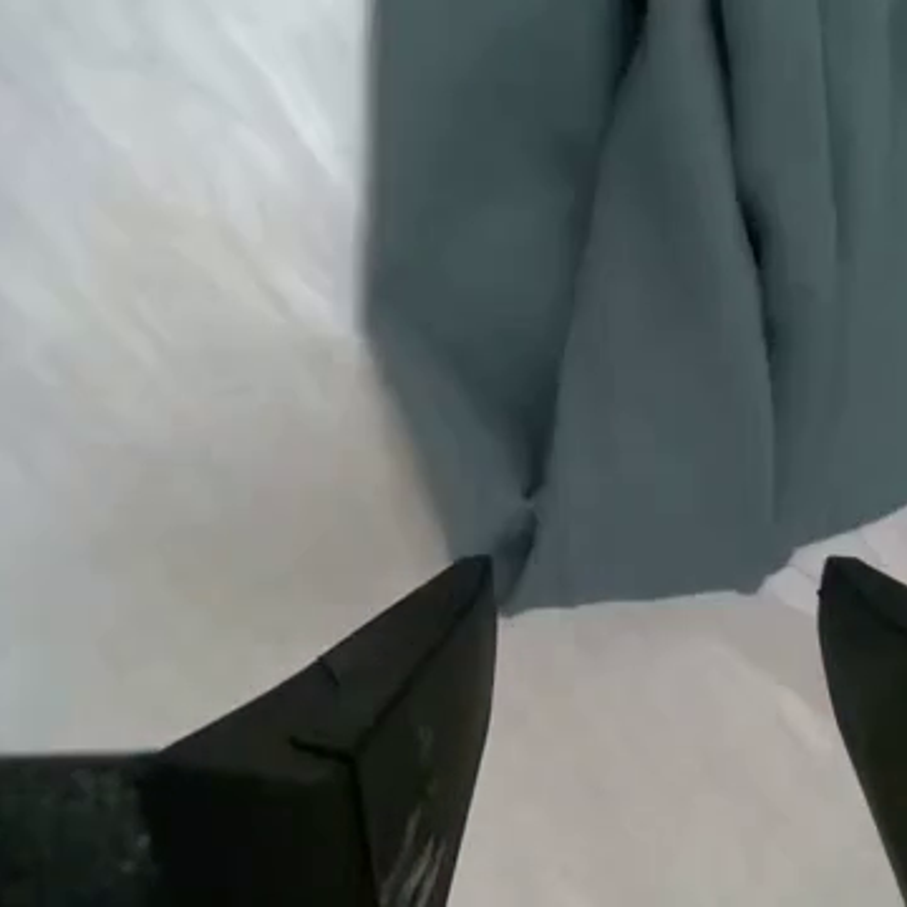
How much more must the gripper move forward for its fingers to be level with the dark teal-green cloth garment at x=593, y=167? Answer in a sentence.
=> The forward offset of the dark teal-green cloth garment at x=593, y=167 from the gripper's fingertips along the gripper's pointing direction is 8.2 cm.
